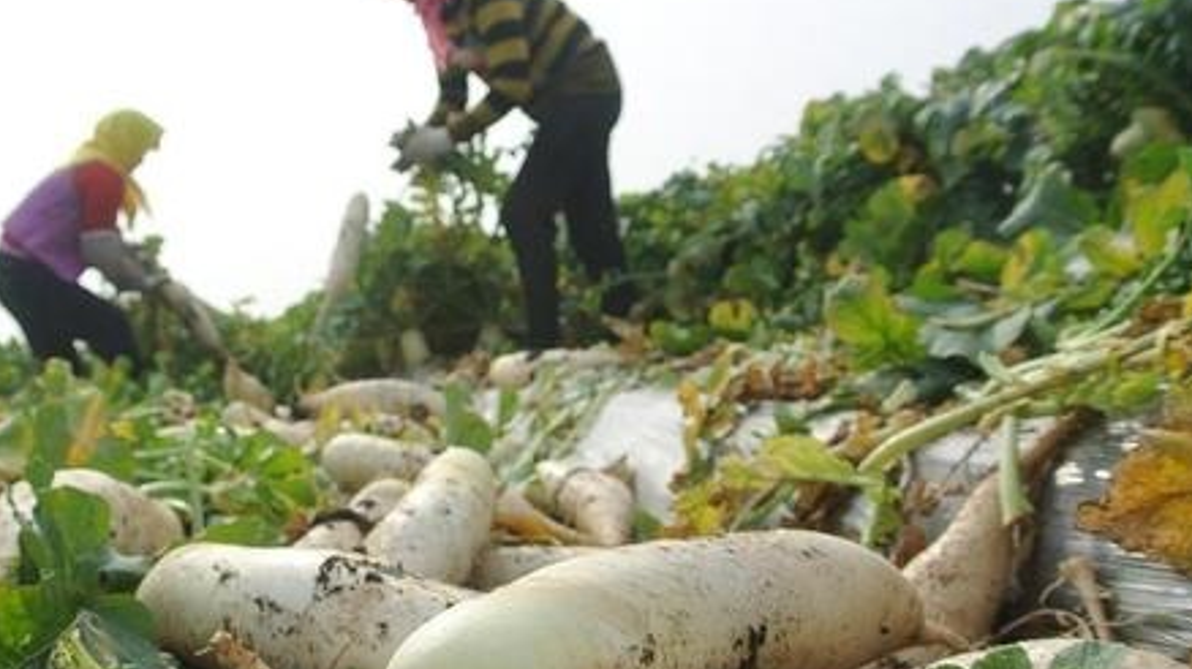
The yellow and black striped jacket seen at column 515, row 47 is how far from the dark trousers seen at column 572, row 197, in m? The dark trousers seen at column 572, row 197 and the yellow and black striped jacket seen at column 515, row 47 sit about 0.574 m from each other.
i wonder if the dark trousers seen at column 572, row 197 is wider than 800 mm nope
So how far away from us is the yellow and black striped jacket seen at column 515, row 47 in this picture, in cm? The yellow and black striped jacket seen at column 515, row 47 lies at roughly 486.7 cm from the camera.
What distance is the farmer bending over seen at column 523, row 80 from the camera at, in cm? The farmer bending over seen at column 523, row 80 appears at a camera distance of 493.9 cm.
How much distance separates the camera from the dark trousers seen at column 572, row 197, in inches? The dark trousers seen at column 572, row 197 lies at roughly 203.3 in from the camera.
